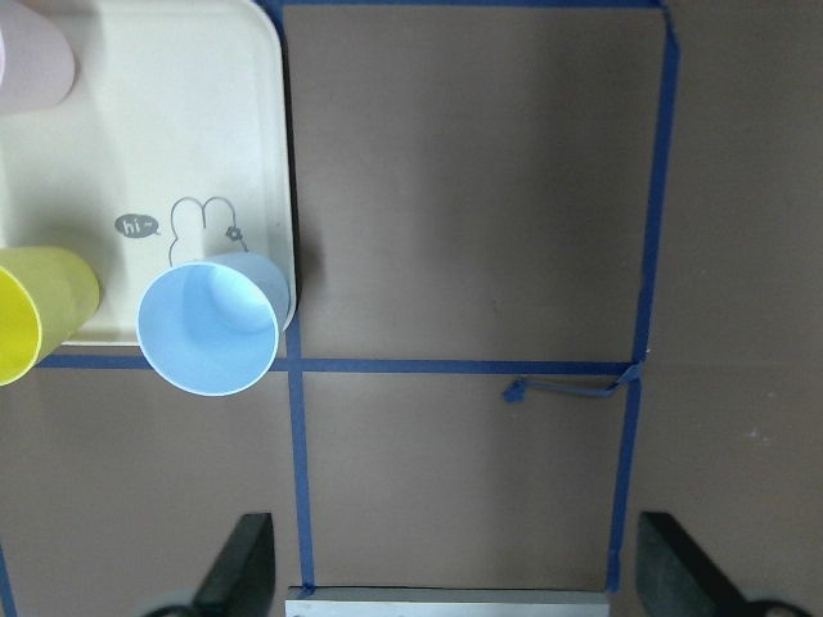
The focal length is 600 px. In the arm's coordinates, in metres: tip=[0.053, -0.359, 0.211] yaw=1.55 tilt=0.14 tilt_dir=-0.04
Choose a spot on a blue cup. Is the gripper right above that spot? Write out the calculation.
Blue cup: pixel (212, 314)
Spot straight below the gripper: (436, 306)
Error right in the image ≈ -0.145 m
Error up in the image ≈ 0.001 m
Image right, in the arm's axes = (cos(yaw), sin(yaw)) = (cos(1.55), sin(1.55)) = (0.021, 1.000)
Image up, in the arm's axes = (-sin(yaw), cos(yaw)) = (-1.000, 0.021)
Move = error right × image right + error up × image up = -0.145 × (0.021, 1.000) + 0.001 × (-1.000, 0.021) = (-0.004, -0.145) m
Goal = tip + move = (0.053, -0.359) + (-0.004, -0.145) = (0.049, -0.504) m
Length of the move = √((-0.004)² + (-0.145)²) = 0.145 m
Lined up (within 0.02 m)? 0.145 ≥ 0.02, so no
